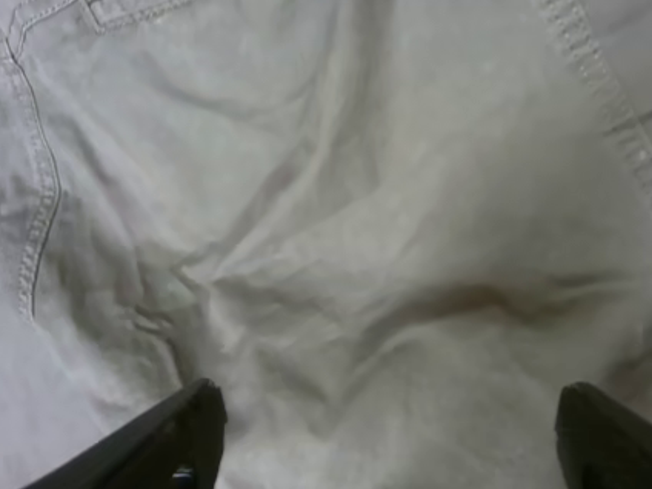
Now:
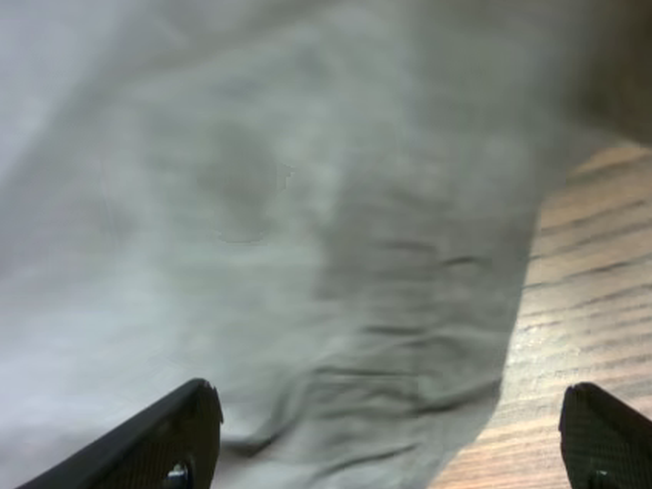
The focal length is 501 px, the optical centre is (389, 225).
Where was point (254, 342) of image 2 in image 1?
[363, 235]
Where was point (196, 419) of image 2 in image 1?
on the gripper
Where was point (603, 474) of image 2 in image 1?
on the gripper
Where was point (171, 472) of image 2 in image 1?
on the gripper
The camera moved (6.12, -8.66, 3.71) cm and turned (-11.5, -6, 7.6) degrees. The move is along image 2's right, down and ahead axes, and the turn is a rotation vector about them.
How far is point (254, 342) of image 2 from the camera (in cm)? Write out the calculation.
Match in image 1: (363, 235)
Lens distortion: small
With the camera's turn undone = (363, 235) rotated by (11.5, 6, -7.6) degrees = (410, 134)
Disparity in y = 134 - 342 = -208 px
Pixels from centre = 134 - 225 = -91 px
Depth = (focal length * move down - pixels from centre * move ahead) / disparity = (501 * (-8.66) - (-91) * 3.71) / (-208) = (-4338.66 - (-337.61)) / (-208) = -4001.05 / (-208) = 19.2 cm
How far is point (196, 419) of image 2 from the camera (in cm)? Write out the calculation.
Match in image 1: it moves with the camera, so can't triangulate
Estimated depth ~ 8.5 cm
